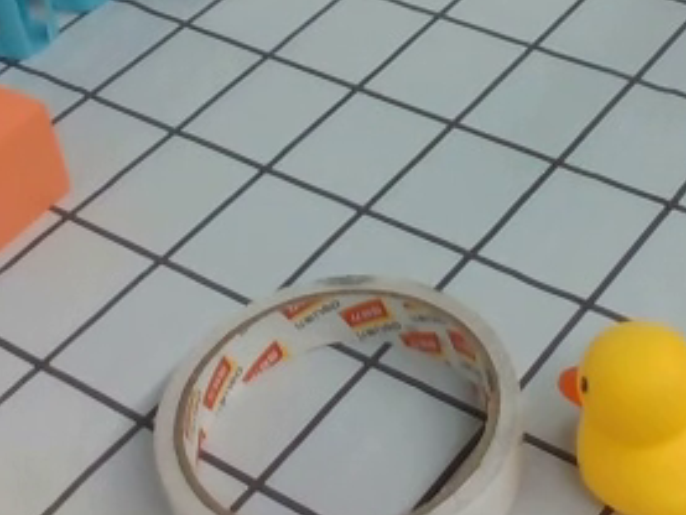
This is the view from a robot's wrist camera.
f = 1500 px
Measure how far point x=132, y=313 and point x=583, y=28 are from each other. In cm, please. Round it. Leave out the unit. 19
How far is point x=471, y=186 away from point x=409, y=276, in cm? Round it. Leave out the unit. 4
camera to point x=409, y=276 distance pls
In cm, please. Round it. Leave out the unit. 44
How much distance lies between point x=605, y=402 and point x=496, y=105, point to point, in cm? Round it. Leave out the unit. 16
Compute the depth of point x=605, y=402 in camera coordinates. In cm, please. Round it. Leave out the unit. 36
